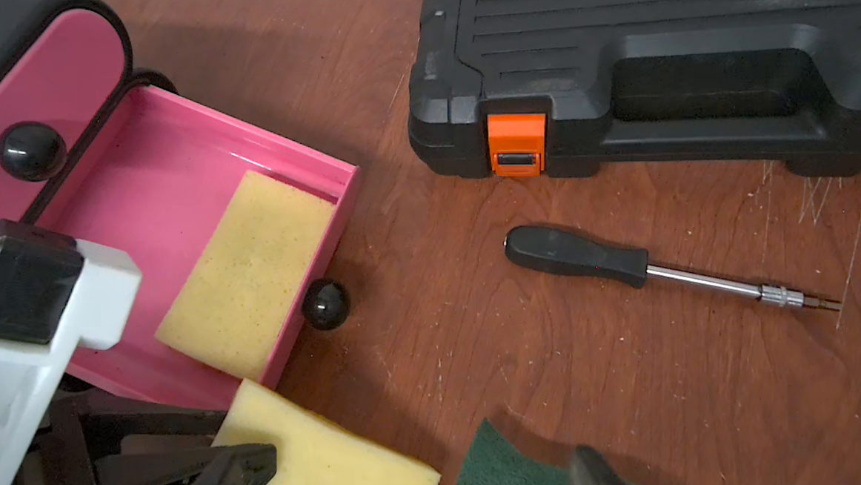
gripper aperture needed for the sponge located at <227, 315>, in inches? ~3 inches.
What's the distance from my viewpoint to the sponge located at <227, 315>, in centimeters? ~31 centimeters.
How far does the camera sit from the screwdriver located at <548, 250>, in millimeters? ~315 millimeters.
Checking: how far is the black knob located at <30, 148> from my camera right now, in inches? ~10 inches.
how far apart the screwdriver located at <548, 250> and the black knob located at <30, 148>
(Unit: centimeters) ~30 centimeters.
